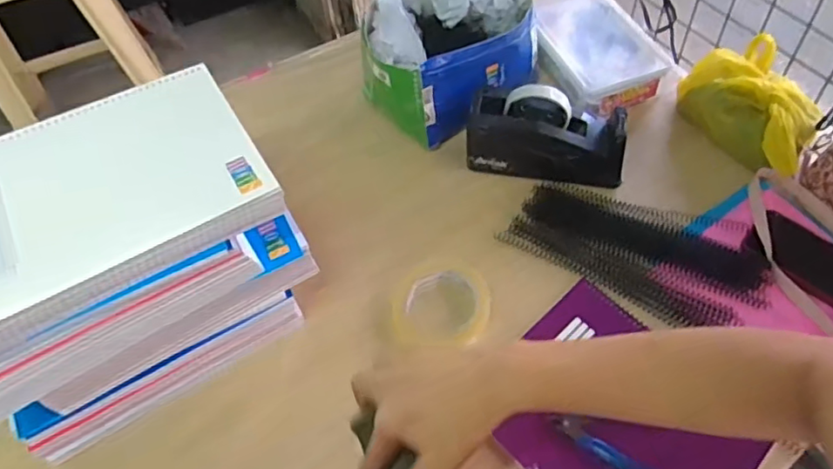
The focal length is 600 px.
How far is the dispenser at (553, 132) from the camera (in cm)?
76.0
